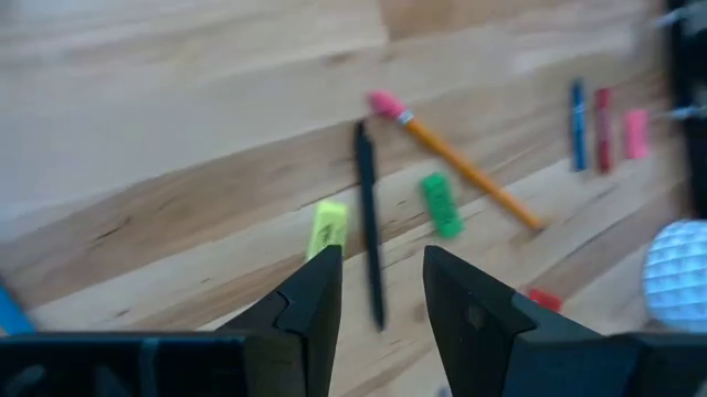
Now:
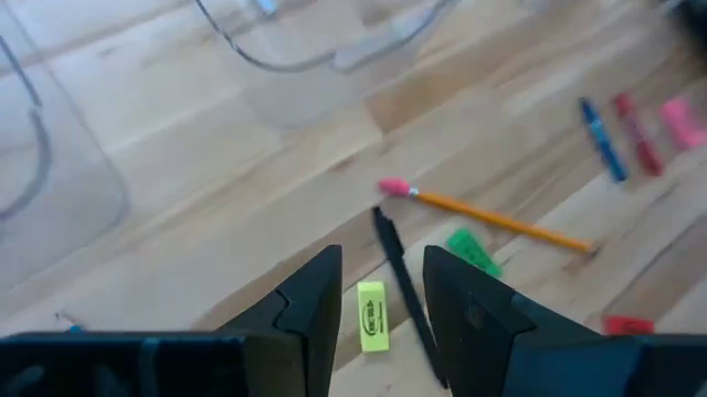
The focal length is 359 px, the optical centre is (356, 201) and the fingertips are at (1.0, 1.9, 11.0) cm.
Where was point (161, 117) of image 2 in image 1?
out of view
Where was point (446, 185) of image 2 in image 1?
[436, 122]
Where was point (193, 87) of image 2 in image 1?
out of view
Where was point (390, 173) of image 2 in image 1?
[385, 87]
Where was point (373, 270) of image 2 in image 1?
[338, 192]
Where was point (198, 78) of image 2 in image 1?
out of view
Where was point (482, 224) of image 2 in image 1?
[457, 174]
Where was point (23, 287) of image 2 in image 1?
out of view
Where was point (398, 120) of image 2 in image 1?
[407, 30]
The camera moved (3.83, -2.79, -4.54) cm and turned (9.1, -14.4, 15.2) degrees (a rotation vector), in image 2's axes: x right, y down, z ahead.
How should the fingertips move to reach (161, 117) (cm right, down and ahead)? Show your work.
In image 1: out of view, so can't triangulate
Depth ≈ 27.7 cm
Right of the camera = (x − centre x) × depth / focal length = (161 − 356) × 27.7 / 359 = -15.0 cm
Down from the camera = (y − centre y) × depth / focal length = (117 − 201) × 27.7 / 359 = -6.5 cm
Offset = (right, down, depth) − fingertips = (-15.0, -6.5, 27.7) − (1.0, 1.9, 11.0) = (-16.0, -8.4, 16.7) cm
Would closing now pinch that exact spot? no
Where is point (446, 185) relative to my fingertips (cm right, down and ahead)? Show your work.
In image 1: (436, 122)
Lens distortion: small
Corrected for the turn = (436, 122) rotated by (-9.1, 14.4, -15.2) degrees = (516, 144)
Parallax in x = 516 − 446 = 70 px
Pixels from centre = 516 − 356 = 160 px
Depth = (focal length × move right − pixels from centre × move ahead) / parallax = (359 × 3.83 − 160 × (-4.54)) / 70 = (1374.97 − (-726.4)) / 70 = 2101.37 / 70 = 30.0 cm
Right of the camera = (x − centre x) × depth / focal length = (446 − 356) × 30.0 / 359 = 7.5 cm
Down from the camera = (y − centre y) × depth / focal length = (185 − 201) × 30.0 / 359 = -1.3 cm
Offset = (right, down, depth) − fingertips = (7.5, -1.3, 30.0) − (1.0, 1.9, 11.0) = (6.5, -3.2, 19.0) cm
Would closing now pinch that exact spot? no
